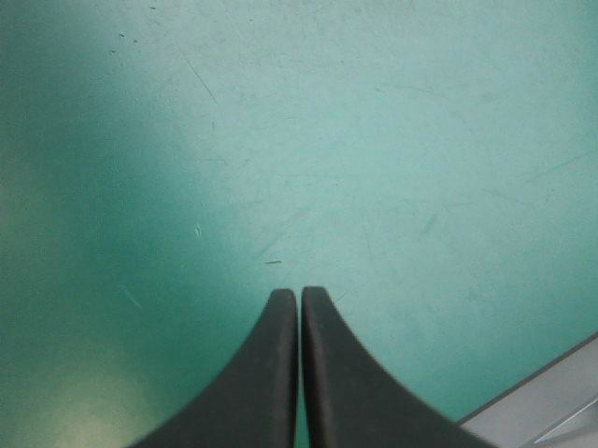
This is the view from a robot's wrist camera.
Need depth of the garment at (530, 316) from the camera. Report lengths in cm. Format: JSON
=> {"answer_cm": null}
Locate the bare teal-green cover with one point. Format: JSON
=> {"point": [392, 140]}
